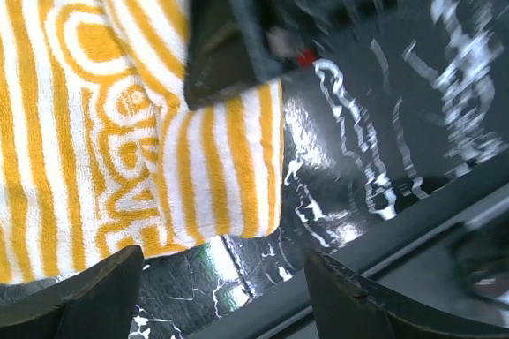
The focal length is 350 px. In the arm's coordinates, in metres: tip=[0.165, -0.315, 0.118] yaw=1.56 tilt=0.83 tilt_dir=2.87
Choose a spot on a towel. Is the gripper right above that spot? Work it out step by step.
Towel: at (80, 158)
Where the gripper would land: (194, 237)
Offset right in the picture ≈ -0.069 m
Offset up in the picture ≈ 0.049 m
Picture right, in the arm's axes = (cos(yaw), sin(yaw)) = (cos(1.56), sin(1.56)) = (0.011, 1.000)
Picture up, in the arm's axes = (-sin(yaw), cos(yaw)) = (-1.000, 0.011)
Move = offset right · picture right + offset up · picture up = -0.069 · (0.011, 1.000) + 0.049 · (-1.000, 0.011) = (-0.050, -0.068) m
New position = tip + move = (0.165, -0.315) + (-0.050, -0.068) = (0.115, -0.383) m
Length of the move = √((-0.050)² + (-0.068)²) = 0.084 m
Lined up (within 0.02 m)? 0.084 ≥ 0.02, so no
